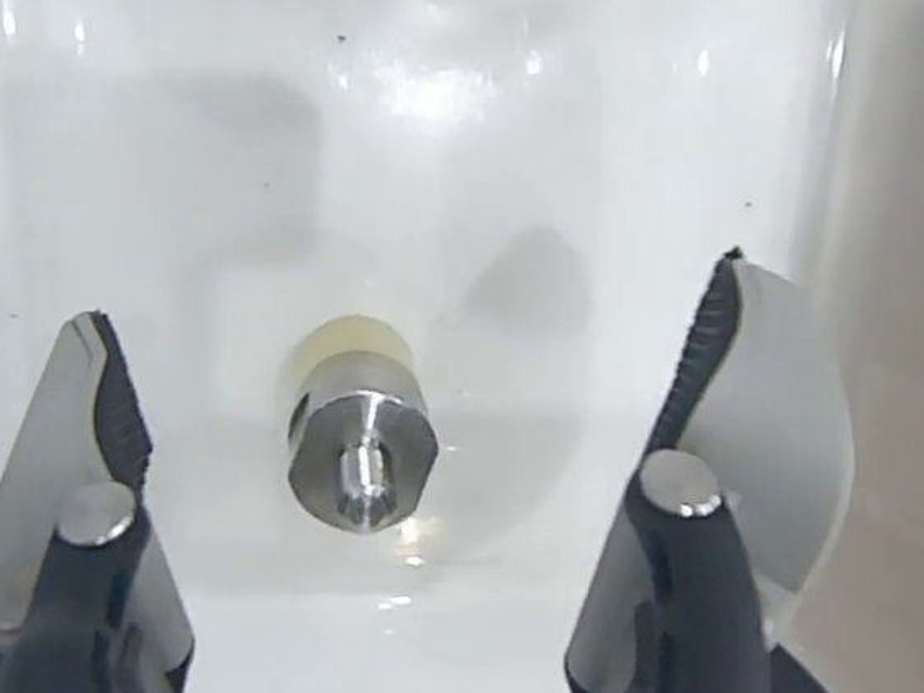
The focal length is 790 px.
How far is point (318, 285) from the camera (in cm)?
16.7
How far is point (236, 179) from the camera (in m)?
0.159
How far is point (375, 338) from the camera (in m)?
0.168
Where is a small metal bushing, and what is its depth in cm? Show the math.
Location: (362, 446)
Edge pixels: (290, 417), (433, 464)
Apparent span = √((433 − 290)² + (464 − 417)²) = 151 px
Real span ≈ 2.5 cm
Distance = focal length × real span / apparent span = 790 × 2.5 / 151 = 13.1 cm
